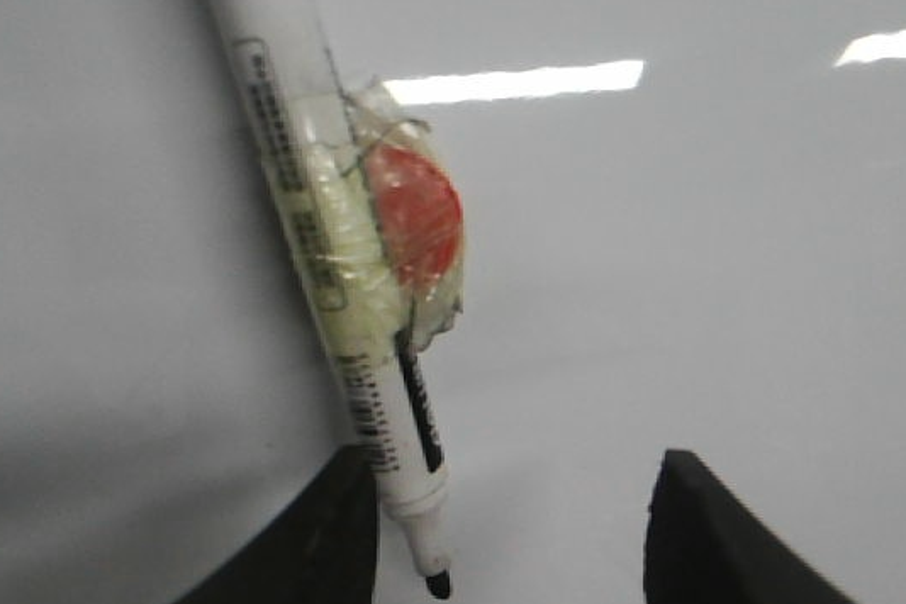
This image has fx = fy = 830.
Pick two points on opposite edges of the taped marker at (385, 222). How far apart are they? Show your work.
Physical size ~ 3.3 cm
Edges: (289, 255), (458, 199)
Apparent size = sqrt((458 - 289)**2 + (255 - 199)**2) = 178 px
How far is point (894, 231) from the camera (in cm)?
19.0
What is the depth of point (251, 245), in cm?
15.9
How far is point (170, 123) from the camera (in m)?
0.149
